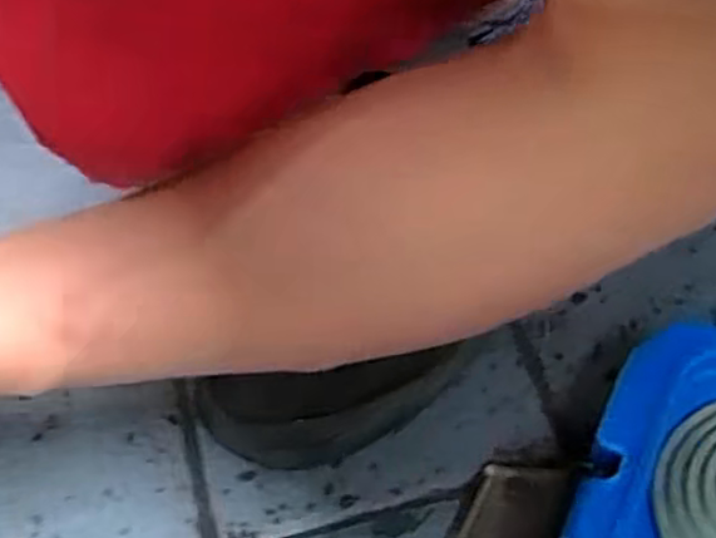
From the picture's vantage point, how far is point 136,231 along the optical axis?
0.848 feet

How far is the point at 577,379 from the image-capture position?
39.2cm

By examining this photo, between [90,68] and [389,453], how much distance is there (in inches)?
8.21

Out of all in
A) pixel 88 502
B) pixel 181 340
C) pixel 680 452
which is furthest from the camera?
pixel 88 502

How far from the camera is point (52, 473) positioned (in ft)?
1.22

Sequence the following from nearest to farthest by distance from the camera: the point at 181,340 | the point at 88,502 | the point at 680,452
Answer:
1. the point at 181,340
2. the point at 680,452
3. the point at 88,502

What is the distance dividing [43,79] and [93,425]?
194 mm

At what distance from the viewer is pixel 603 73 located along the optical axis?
200mm

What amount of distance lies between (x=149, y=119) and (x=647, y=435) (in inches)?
7.99

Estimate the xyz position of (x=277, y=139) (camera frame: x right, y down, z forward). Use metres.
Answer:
(-0.023, -0.037, 0.255)

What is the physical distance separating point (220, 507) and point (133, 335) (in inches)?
5.31

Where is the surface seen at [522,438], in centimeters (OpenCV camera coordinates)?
(7.2, 7.4, 37.3)

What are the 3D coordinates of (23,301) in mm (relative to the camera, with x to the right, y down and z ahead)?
(-101, 10, 260)

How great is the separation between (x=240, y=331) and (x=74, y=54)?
86 mm

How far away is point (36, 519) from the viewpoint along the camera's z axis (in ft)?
1.18

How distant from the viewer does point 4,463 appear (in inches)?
14.79

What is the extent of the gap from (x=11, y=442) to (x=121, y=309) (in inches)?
6.52

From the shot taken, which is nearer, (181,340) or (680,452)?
(181,340)

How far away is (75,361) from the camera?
25.5cm

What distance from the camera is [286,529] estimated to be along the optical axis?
0.35 meters

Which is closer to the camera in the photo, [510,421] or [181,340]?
[181,340]

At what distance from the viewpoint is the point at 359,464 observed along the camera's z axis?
0.37 metres
